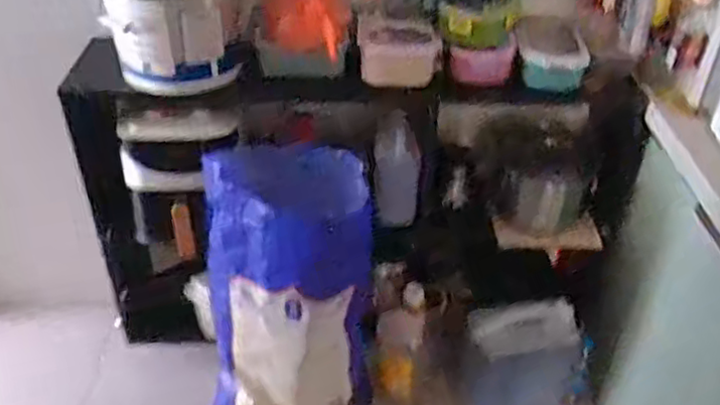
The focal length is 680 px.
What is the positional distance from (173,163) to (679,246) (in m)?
0.989

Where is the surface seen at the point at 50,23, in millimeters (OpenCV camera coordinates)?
(-794, -461, 1832)

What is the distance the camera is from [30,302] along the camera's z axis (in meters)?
2.051

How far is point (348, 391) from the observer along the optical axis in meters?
1.560

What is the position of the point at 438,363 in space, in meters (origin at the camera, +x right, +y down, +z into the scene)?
(0.182, 0.370, 1.568)

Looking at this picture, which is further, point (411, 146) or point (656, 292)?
point (411, 146)

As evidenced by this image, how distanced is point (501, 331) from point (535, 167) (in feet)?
1.220

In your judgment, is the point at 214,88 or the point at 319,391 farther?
the point at 319,391

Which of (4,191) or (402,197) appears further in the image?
(4,191)

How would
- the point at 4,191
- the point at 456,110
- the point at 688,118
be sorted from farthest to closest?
the point at 4,191, the point at 456,110, the point at 688,118

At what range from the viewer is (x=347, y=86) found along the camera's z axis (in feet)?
4.615

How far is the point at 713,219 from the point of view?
103.9cm

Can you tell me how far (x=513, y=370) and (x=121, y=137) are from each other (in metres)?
0.960

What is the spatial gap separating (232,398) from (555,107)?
3.217 ft

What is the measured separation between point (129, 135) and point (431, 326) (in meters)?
0.758

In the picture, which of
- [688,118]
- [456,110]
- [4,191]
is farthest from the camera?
[4,191]

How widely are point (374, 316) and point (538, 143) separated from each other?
544 millimetres

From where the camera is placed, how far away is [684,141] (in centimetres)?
122.3

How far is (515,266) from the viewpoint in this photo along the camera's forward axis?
1.602 m

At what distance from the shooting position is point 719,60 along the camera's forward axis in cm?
118.0

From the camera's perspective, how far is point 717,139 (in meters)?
1.178

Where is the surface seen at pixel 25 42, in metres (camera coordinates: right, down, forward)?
(-0.856, -0.411, 1.831)

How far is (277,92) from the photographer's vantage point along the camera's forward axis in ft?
4.667
